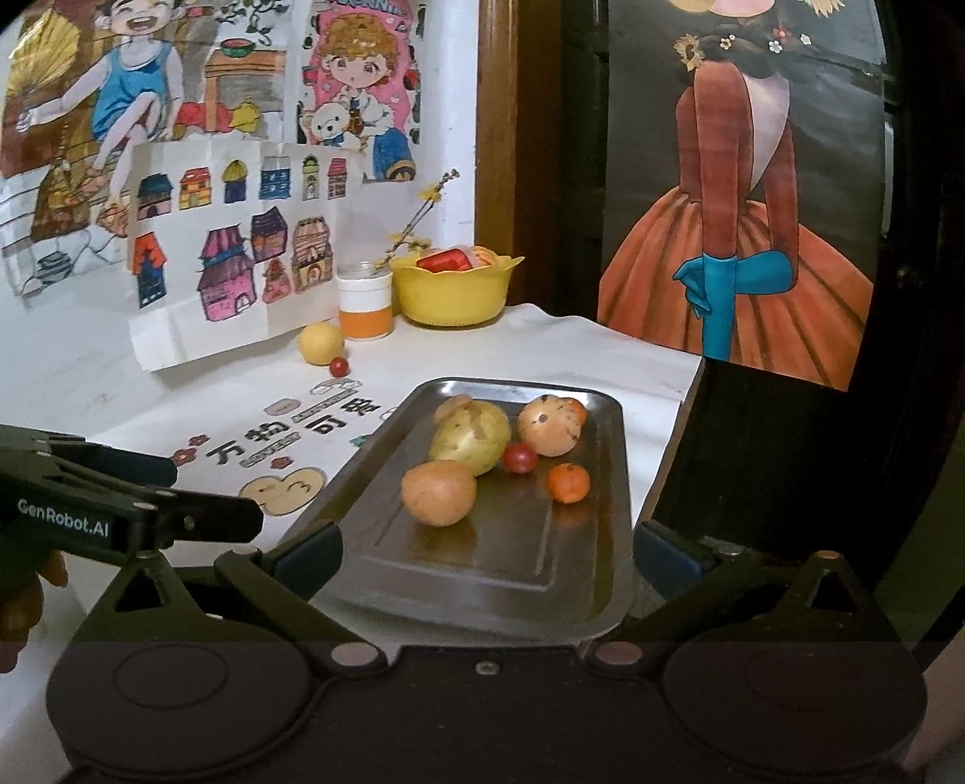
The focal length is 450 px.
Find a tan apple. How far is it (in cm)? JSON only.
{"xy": [439, 493], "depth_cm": 27.1}
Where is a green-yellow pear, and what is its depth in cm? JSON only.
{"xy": [471, 438], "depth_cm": 31.8}
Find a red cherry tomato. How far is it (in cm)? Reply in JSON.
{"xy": [339, 365], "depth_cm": 51.0}
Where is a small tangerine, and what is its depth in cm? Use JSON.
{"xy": [569, 483], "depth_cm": 30.1}
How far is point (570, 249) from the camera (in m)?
0.930
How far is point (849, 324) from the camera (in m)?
0.691
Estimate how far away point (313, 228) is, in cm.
55.9
